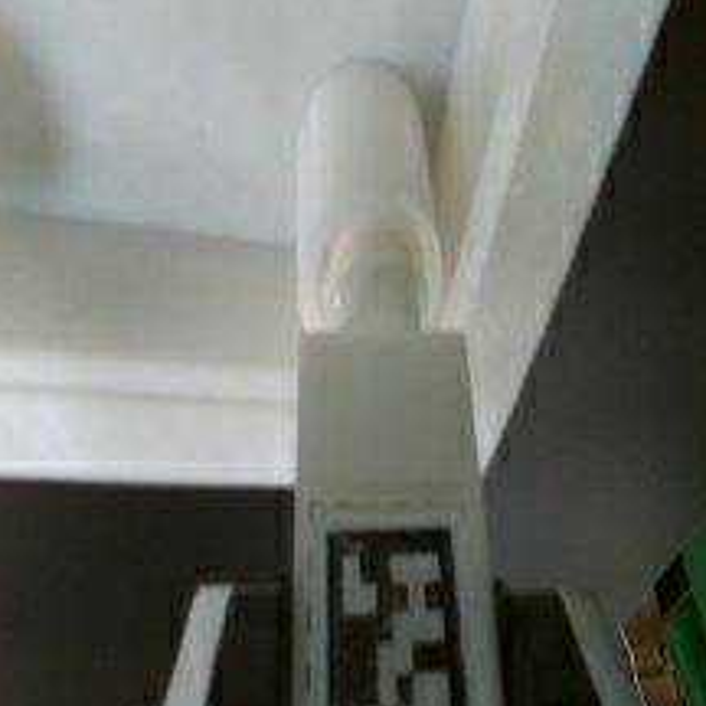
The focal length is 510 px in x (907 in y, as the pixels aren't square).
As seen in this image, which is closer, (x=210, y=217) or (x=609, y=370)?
(x=210, y=217)

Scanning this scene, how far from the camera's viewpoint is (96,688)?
26.8 centimetres

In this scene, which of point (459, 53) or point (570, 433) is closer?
point (459, 53)

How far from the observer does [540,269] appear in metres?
0.117

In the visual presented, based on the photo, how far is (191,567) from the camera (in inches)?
8.72

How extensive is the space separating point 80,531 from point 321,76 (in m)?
0.147

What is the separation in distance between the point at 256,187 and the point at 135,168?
29 millimetres

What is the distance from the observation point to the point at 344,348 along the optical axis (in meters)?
0.081

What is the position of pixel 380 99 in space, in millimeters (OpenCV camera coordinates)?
(6, -32, 114)

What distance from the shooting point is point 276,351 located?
127 mm

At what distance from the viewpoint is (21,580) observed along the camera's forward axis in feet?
0.700

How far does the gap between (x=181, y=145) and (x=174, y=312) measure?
0.023m

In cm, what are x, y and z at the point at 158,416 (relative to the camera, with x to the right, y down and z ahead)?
(-4.8, 0.9, 12.8)

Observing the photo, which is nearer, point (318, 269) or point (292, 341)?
point (318, 269)

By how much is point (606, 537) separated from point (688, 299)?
0.094 m

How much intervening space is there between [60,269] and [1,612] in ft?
0.488

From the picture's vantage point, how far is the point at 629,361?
18.4 centimetres

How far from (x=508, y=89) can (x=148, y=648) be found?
22.9cm

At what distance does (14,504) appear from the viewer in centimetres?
18.9

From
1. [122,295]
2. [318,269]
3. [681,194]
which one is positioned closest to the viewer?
[318,269]

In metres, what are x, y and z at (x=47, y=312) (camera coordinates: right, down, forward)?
(-0.071, -0.005, 0.121)

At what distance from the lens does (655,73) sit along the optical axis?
0.429ft

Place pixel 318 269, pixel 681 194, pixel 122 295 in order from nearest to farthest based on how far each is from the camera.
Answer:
pixel 318 269 → pixel 122 295 → pixel 681 194
